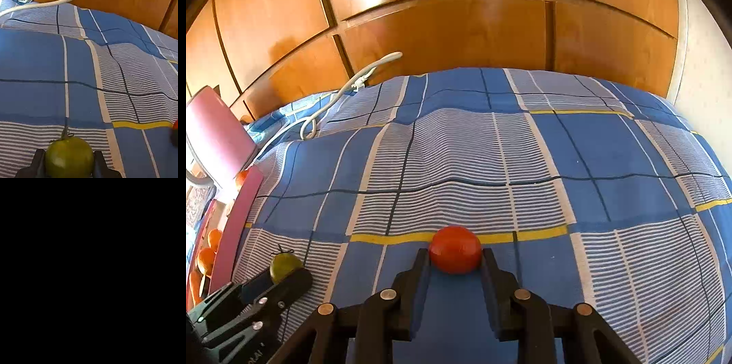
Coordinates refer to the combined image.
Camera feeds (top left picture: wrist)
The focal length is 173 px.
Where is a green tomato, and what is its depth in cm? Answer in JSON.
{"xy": [69, 160], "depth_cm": 9.9}
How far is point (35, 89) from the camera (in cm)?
16.8
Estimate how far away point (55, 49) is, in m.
0.208
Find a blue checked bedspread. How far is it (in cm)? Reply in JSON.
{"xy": [24, 71], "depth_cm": 18.1}
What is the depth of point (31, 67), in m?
0.186
